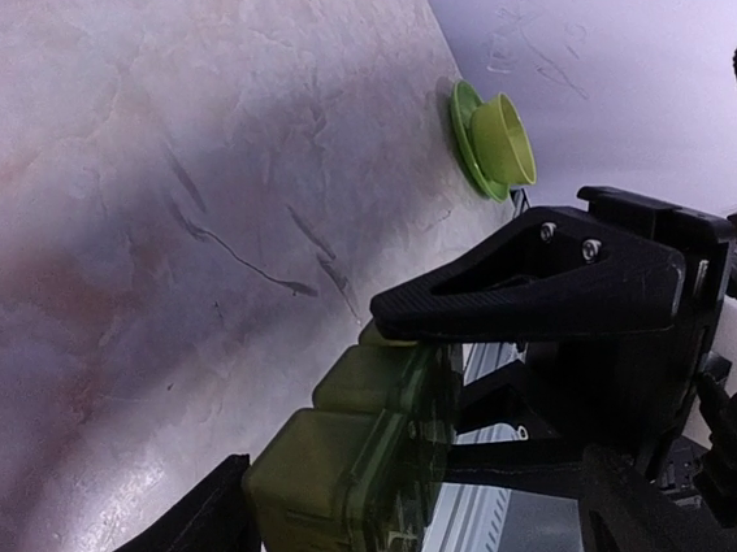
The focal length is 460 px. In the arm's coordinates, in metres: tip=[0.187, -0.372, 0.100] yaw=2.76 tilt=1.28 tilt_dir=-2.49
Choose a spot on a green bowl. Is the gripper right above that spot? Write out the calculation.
Green bowl: pixel (499, 137)
Going straight down, the gripper lands at: (419, 478)
Gap right in the image ≈ 0.249 m
Gap up in the image ≈ 0.326 m
Image right, in the arm's axes = (cos(yaw), sin(yaw)) = (cos(2.76), sin(2.76)) = (-0.928, 0.372)
Image up, in the arm's axes = (-sin(yaw), cos(yaw)) = (-0.372, -0.928)
Move = gap right · image right + gap up · image up = 0.249 · (-0.928, 0.372) + 0.326 · (-0.372, -0.928) = (-0.352, -0.210) m
New position = tip + move = (0.187, -0.372) + (-0.352, -0.210) = (-0.165, -0.582) m
Length of the move = √((-0.352)² + (-0.210)²) = 0.410 m
Lined up (within 0.02 m)? 0.410 ≥ 0.02, so no
